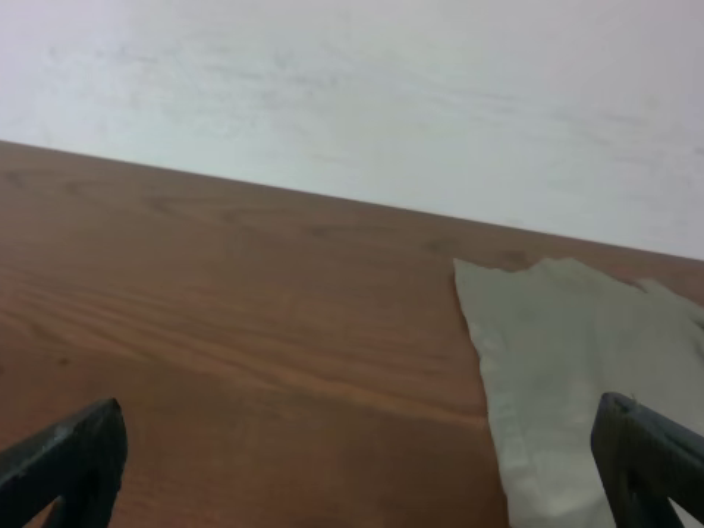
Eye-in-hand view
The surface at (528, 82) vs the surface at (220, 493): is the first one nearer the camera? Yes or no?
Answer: no
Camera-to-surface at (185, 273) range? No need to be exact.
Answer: The estimated depth of the surface at (185, 273) from the camera is 443 mm.
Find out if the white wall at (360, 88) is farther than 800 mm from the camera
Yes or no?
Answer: no
